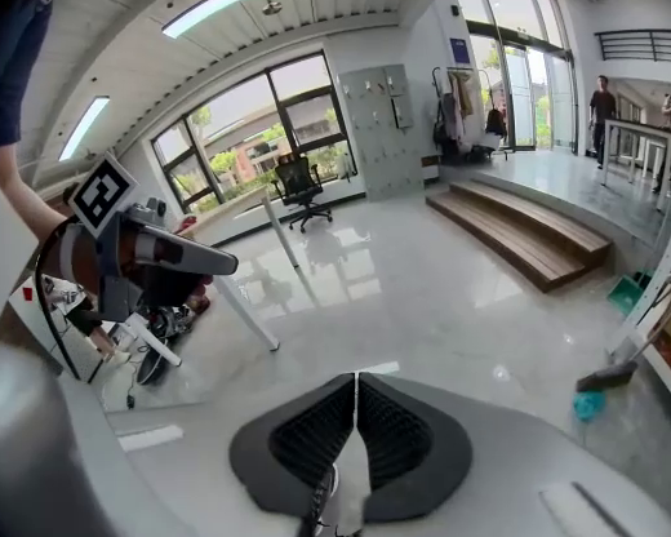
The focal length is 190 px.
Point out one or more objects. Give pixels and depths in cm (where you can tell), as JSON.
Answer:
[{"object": "laced shoe", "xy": [323, 495]}, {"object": "glossy grey floor", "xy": [439, 302], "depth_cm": 90.8}, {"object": "black office chair", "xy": [300, 189]}, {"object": "broom", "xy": [620, 367]}, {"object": "slanted white desk leg", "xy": [244, 311], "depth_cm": 83.0}]

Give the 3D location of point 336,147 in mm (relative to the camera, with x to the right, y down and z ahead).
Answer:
(-25, -1930, 2877)

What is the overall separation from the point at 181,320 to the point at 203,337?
340 millimetres

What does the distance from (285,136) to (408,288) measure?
3.059 metres

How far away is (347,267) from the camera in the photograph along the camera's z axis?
145.7cm

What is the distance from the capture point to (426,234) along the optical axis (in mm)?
1520

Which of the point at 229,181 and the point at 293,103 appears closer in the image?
the point at 293,103

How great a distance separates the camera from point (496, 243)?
3.364 ft

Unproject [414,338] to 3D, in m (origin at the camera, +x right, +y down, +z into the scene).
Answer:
(0.352, 0.315, 0.791)

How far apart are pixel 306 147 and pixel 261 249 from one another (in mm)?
1785

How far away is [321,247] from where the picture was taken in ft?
6.304

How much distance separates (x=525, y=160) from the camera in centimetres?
189.1

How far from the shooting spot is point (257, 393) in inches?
31.54

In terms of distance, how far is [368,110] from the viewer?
204.5 cm

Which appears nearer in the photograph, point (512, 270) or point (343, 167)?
point (512, 270)

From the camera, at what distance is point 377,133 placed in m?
2.198

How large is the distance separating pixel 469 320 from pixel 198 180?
4354 mm

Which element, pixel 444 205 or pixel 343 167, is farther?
pixel 343 167
